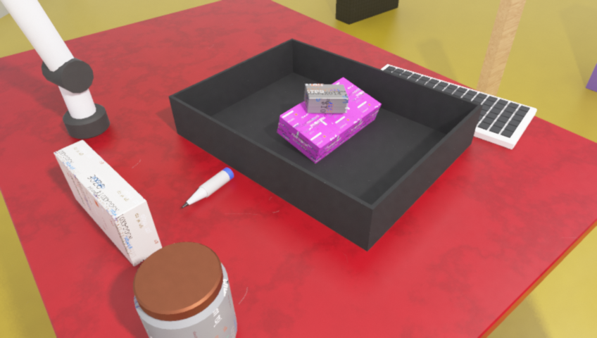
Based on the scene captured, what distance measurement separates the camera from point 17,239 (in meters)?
1.522

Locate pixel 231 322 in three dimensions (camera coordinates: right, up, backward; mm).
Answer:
(-67, -154, -434)

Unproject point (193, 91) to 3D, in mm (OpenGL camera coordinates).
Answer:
(-178, 131, -737)

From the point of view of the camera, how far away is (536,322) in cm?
124.4

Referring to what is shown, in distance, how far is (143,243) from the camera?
0.528 m

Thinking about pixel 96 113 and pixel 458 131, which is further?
pixel 96 113

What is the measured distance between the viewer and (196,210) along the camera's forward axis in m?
0.610

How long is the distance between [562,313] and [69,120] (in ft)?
4.503

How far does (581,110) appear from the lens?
209.7 cm

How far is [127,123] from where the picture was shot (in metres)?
0.783

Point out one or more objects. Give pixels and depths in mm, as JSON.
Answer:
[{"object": "jar", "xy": [184, 293], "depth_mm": 381}, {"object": "marker", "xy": [210, 186], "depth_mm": 623}, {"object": "box", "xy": [326, 98], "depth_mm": 678}]

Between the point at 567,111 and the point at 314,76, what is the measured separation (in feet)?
5.752

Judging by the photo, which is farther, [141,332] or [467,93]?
[467,93]

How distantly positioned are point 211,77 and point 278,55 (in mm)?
167

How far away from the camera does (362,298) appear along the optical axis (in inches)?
19.50

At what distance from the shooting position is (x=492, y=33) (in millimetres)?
1590

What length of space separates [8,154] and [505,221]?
0.779 metres

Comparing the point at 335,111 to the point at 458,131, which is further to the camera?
the point at 335,111
